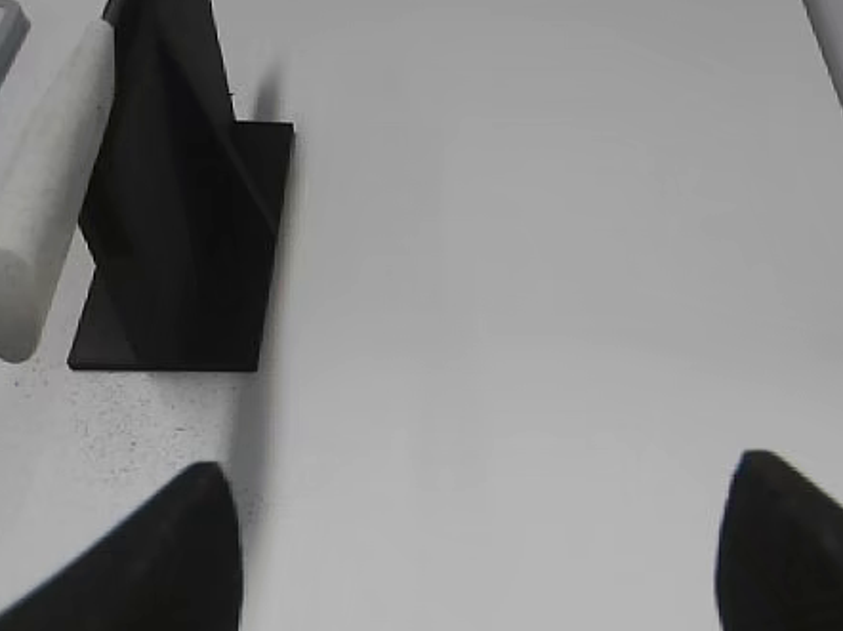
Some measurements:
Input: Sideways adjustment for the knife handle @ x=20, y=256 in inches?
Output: 4.7 inches to the left
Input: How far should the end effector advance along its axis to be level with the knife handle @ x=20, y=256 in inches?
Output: roughly 5.3 inches
